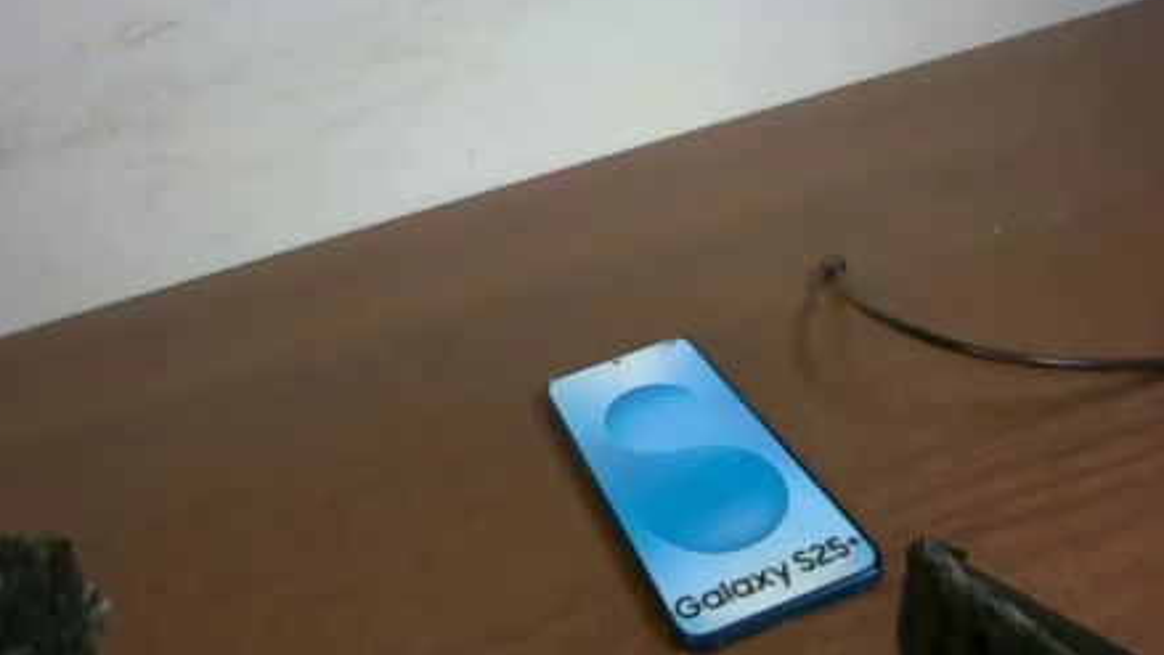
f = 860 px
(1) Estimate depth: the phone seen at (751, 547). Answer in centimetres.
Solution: 30.1 centimetres
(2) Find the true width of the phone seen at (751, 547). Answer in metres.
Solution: 0.072 metres
